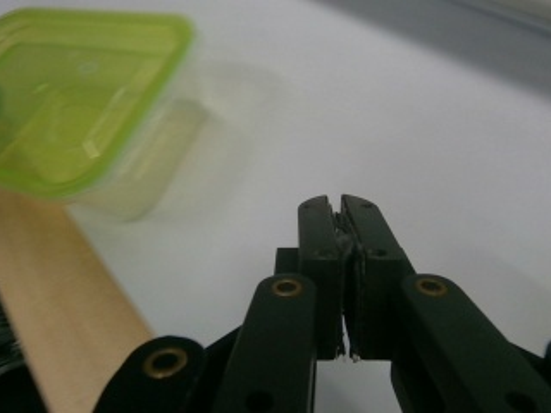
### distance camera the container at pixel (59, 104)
0.247 m.

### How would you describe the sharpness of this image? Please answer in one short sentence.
The image is somewhat soft and lacks fine detail.

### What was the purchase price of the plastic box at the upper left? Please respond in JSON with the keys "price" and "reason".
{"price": null, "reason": "The price cannot be determined from the photo."}

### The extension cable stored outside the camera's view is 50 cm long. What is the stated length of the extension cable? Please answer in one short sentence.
The extension cable is stated to be 50 cm long.

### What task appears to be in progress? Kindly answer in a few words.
Unclear; the closed gripper holds nothing visible.

